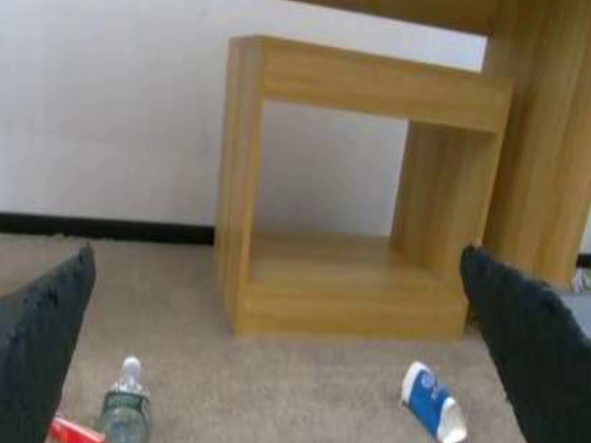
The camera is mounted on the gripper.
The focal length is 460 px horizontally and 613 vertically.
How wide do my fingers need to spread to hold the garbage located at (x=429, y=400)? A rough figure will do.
About 7 centimetres
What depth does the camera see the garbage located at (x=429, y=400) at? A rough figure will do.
About 82 centimetres
